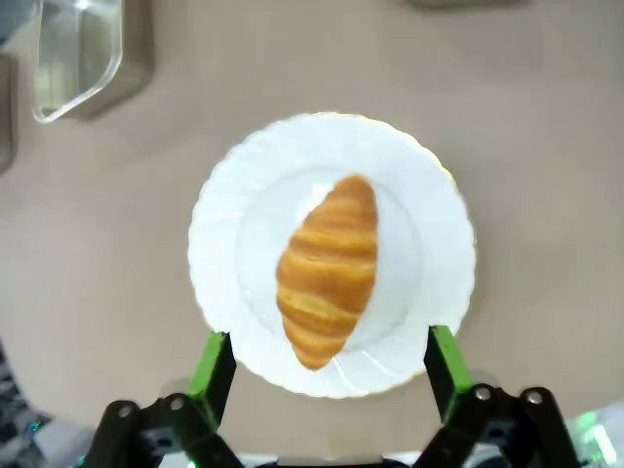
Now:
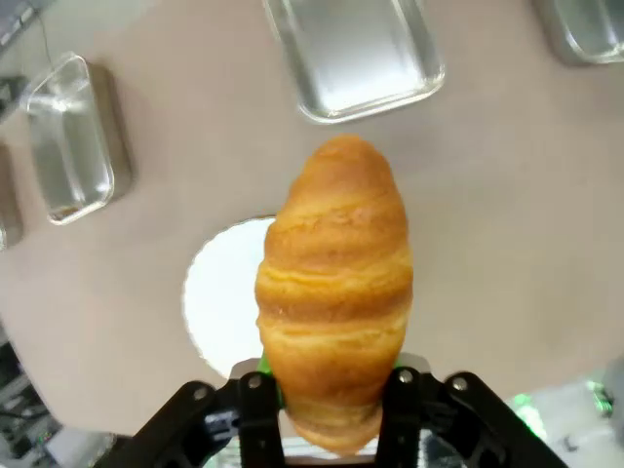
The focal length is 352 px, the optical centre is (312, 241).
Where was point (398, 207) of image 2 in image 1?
moved
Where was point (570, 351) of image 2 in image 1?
out of view
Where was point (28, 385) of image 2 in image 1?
hidden
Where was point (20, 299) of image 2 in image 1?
[0, 245]
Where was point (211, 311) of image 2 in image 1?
[227, 252]
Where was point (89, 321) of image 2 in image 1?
[68, 270]
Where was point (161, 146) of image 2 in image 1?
[191, 32]
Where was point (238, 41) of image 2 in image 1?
out of view
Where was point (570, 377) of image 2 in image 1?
out of view
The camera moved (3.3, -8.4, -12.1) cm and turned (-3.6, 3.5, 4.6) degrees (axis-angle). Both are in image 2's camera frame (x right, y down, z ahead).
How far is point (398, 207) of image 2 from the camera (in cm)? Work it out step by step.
In image 1: it moved, so can't triangulate
Estimated depth ≈ 11.2 cm
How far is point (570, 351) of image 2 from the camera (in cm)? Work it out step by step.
In image 1: out of view, so can't triangulate
Estimated depth ≈ 34.9 cm
